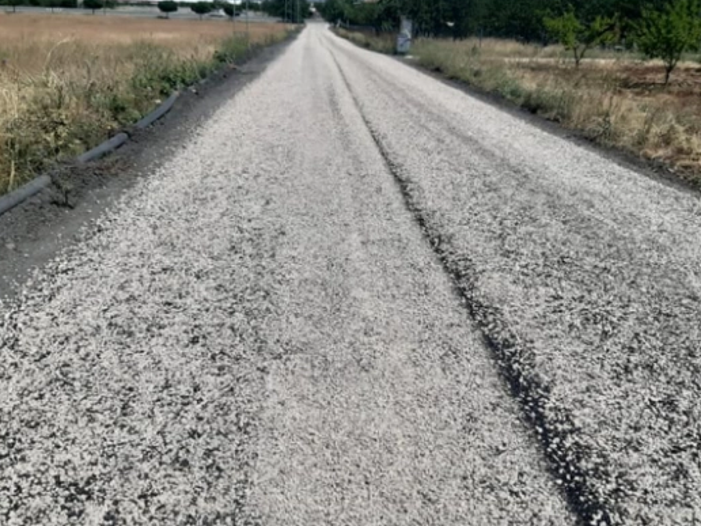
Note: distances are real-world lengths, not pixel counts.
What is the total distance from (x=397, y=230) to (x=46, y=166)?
433 cm

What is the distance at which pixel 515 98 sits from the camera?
1571 cm

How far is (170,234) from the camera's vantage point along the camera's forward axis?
5.20 metres

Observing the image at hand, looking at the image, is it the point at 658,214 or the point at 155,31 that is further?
the point at 155,31

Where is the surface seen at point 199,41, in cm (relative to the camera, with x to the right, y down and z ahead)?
(-803, -1173, 3008)

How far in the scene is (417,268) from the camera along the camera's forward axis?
4.67m

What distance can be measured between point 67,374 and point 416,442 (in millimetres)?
1925

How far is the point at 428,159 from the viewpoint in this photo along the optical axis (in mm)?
8287

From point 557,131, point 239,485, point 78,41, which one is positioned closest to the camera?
point 239,485

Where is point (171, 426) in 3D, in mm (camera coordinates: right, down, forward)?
(-864, 789, 2743)

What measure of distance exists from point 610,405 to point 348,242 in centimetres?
275

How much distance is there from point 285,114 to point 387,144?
11.0ft

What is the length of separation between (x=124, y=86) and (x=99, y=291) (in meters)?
8.84

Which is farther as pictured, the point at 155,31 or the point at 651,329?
the point at 155,31

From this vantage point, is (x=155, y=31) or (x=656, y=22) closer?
(x=656, y=22)

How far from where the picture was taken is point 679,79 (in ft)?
92.0

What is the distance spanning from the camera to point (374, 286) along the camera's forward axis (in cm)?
435

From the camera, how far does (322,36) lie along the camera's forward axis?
249 ft

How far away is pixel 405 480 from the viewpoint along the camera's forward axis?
2.47 m

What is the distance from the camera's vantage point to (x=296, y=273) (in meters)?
4.51

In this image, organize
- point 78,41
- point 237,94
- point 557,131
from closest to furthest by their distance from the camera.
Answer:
point 557,131
point 237,94
point 78,41

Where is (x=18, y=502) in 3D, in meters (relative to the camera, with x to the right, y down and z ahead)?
(-1.33, 0.96, 2.28)

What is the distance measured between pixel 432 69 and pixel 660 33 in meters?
10.00
